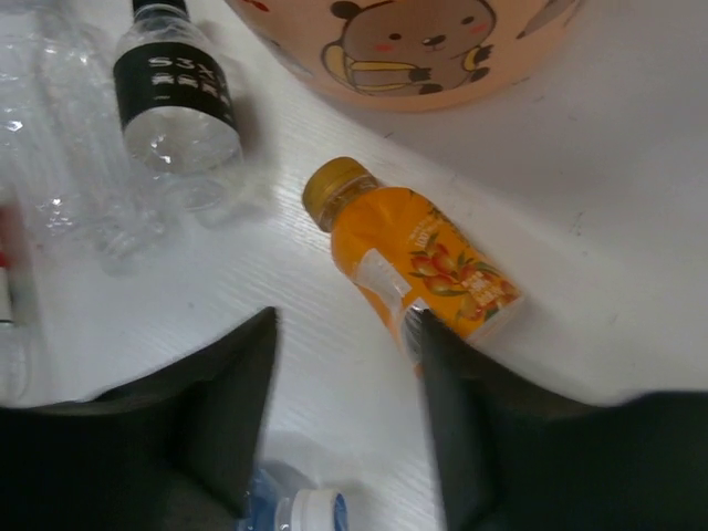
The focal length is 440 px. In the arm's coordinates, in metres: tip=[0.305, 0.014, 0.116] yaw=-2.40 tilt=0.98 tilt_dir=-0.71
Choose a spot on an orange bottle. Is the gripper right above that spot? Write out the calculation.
Orange bottle: at (426, 267)
Where the gripper would land: (377, 314)
Error right in the image ≈ 0.025 m
Error up in the image ≈ 0.020 m
Image right, in the arm's axes = (cos(yaw), sin(yaw)) = (cos(-2.40), sin(-2.40)) = (-0.737, -0.675)
Image up, in the arm's axes = (-sin(yaw), cos(yaw)) = (0.675, -0.737)
Move = error right × image right + error up × image up = 0.025 × (-0.737, -0.675) + 0.020 × (0.675, -0.737) = (-0.005, -0.032) m
Target = tip + move = (0.305, 0.014) + (-0.005, -0.032) = (0.300, -0.018) m
Length of the move = √((-0.005)² + (-0.032)²) = 0.032 m
Lined up (within 0.02 m)? 0.032 ≥ 0.02, so no
